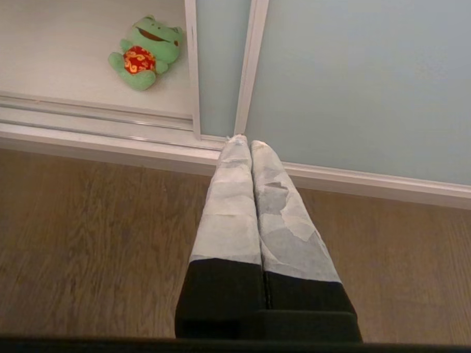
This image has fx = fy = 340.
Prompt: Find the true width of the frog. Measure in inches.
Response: around 6.2 inches

